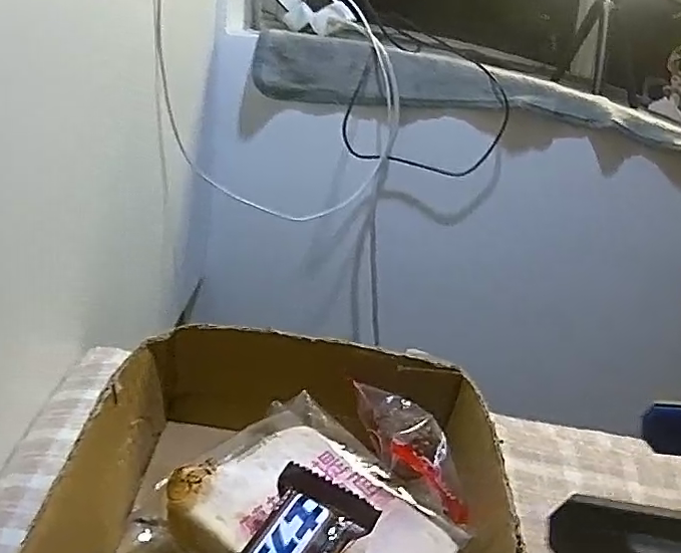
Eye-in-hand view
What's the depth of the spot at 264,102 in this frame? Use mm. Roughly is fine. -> 718
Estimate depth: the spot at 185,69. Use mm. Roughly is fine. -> 575
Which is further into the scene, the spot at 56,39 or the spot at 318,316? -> spot at 318,316
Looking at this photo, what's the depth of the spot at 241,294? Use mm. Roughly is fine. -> 817
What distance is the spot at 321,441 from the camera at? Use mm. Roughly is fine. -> 260
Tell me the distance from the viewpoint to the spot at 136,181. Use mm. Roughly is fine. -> 480
